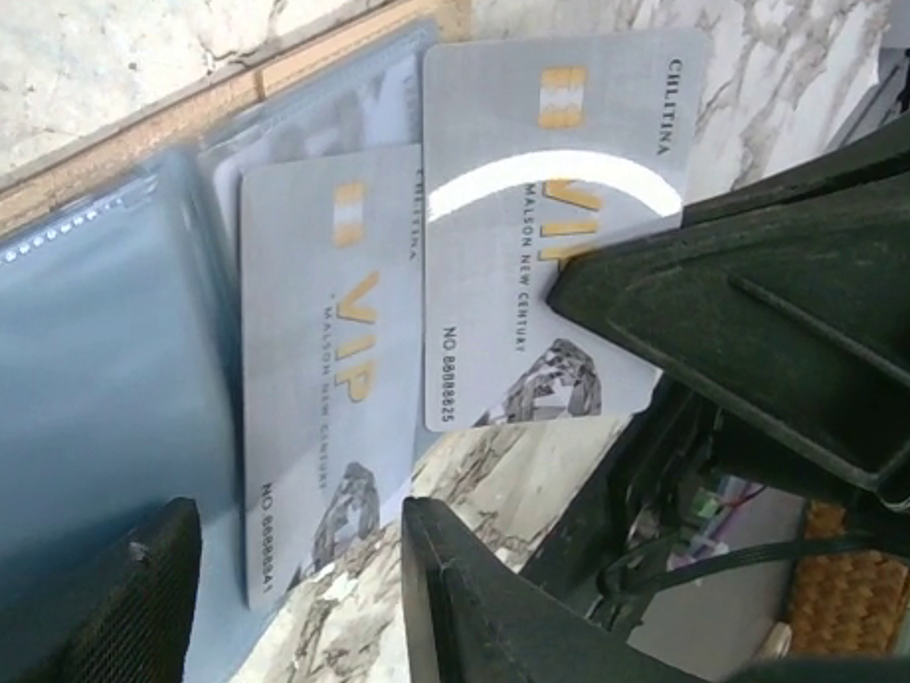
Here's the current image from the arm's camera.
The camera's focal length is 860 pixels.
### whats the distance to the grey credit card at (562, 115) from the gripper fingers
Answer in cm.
9.2 centimetres.

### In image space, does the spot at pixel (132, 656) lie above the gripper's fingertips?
No.

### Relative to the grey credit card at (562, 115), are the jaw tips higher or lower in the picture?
Lower.

